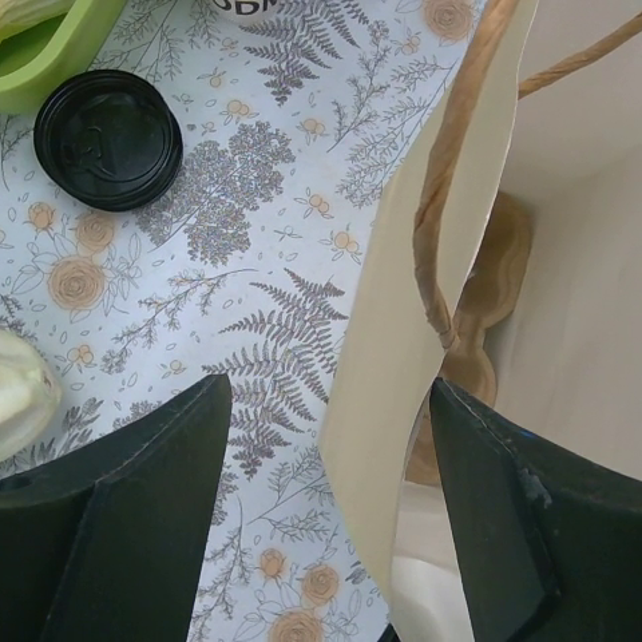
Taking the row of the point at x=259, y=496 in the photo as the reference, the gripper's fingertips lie above it.
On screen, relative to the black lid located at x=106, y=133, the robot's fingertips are lower.
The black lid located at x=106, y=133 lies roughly 30.5 cm from the fingertips.
